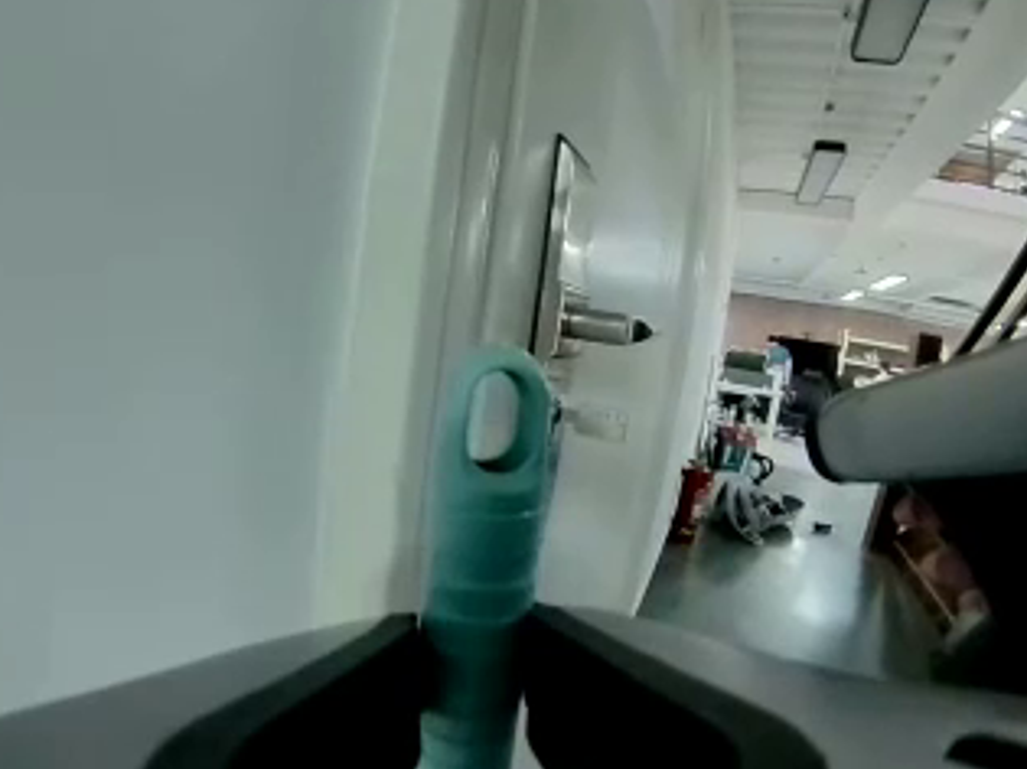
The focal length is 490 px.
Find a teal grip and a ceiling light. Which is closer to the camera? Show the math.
Teal grip: at (490, 503), depth ≈ 9.7 cm
Ceiling light: at (823, 161), depth ≈ 249.6 cm
Comparison: 9.7 < 249.6
Closer: teal grip
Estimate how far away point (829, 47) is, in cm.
187.0
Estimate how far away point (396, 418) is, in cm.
18.1
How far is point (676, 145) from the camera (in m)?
0.74
